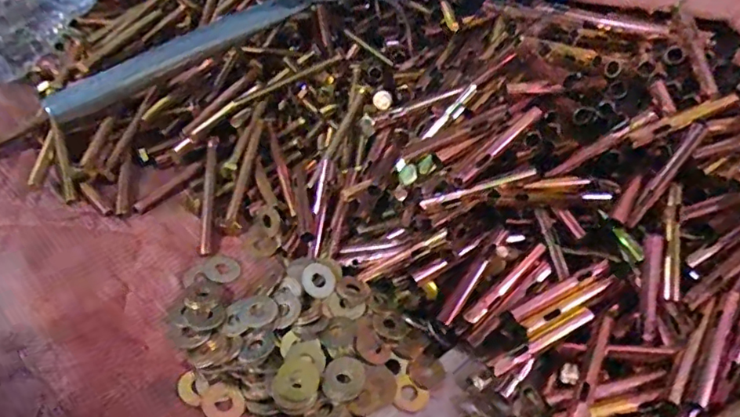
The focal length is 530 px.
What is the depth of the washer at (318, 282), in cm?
36.7
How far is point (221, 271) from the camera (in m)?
0.370
